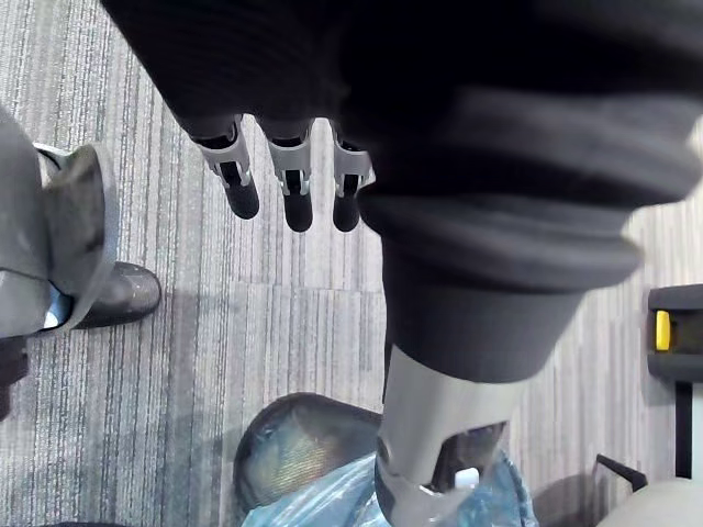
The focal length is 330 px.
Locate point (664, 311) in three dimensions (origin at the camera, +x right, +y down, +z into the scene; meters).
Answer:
(1.019, 0.121, 1.122)

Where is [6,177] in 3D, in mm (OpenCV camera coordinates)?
(-169, -47, 156)

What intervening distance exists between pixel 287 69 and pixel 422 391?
0.227 ft

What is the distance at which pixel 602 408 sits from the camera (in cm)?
92.0

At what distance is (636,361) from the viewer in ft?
3.471

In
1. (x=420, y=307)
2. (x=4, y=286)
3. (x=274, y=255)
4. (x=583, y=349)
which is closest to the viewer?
(x=420, y=307)

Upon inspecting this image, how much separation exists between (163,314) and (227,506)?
0.814 feet

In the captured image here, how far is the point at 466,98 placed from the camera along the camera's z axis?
44 mm

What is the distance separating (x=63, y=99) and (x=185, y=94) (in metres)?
0.415

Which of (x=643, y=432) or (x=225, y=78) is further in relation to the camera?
(x=643, y=432)

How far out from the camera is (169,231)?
394 mm

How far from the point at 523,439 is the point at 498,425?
0.792 metres

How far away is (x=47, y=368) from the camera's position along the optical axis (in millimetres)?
332

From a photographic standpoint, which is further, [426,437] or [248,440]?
[248,440]

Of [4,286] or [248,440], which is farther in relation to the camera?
[248,440]

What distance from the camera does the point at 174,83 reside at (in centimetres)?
7.1

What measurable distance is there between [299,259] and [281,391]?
7.18 inches

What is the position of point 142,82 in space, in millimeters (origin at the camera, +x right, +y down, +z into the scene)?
(-253, -222, 385)

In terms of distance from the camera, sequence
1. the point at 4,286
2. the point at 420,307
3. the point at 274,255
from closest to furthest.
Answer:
the point at 420,307, the point at 4,286, the point at 274,255

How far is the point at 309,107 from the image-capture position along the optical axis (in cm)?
7.2

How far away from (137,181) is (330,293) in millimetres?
274

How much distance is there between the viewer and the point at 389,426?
0.289 ft

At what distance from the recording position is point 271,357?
0.449m
